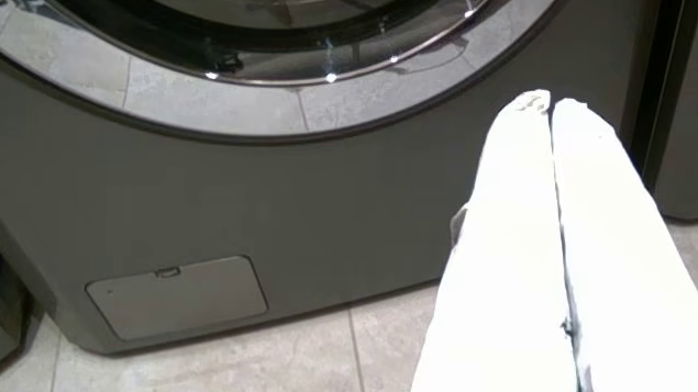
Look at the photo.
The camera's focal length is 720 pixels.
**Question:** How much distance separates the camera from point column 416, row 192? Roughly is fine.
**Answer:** 761 mm

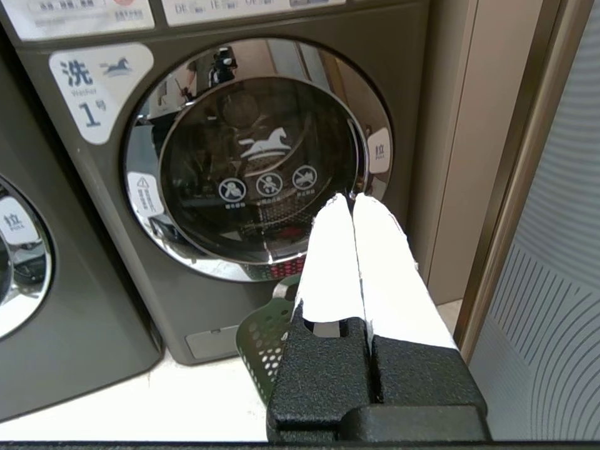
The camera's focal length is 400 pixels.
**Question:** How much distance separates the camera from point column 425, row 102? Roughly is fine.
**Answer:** 866 mm

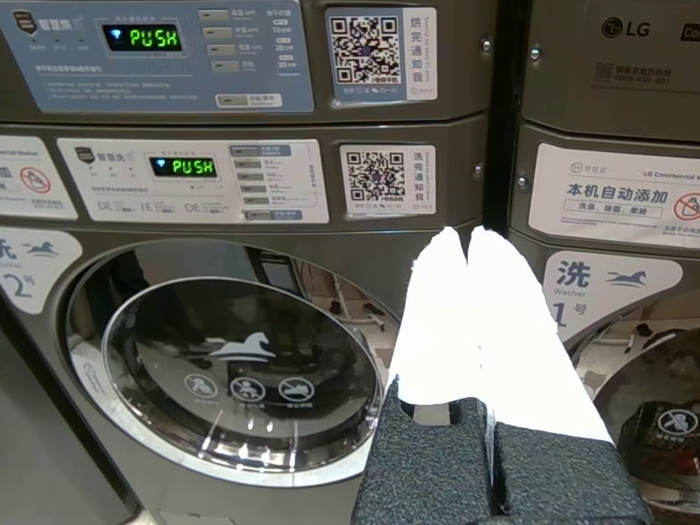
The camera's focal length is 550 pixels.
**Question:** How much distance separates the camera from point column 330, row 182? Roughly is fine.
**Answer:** 616 mm

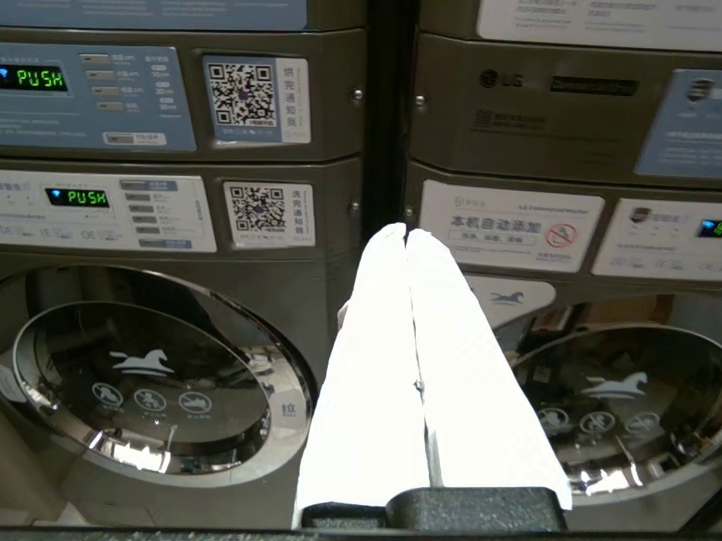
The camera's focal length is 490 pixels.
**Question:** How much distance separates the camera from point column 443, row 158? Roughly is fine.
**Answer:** 521 mm

